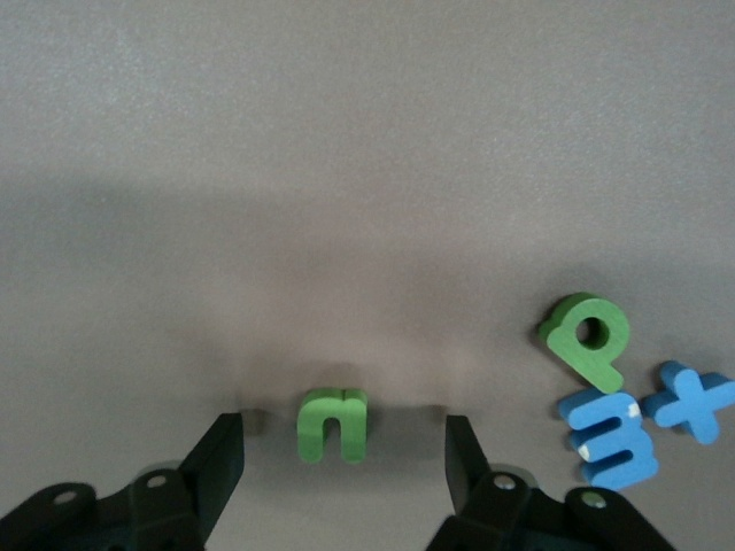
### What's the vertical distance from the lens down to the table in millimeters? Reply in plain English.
The camera is at 143 mm.

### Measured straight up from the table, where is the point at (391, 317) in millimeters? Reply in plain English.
It's 0 mm up.

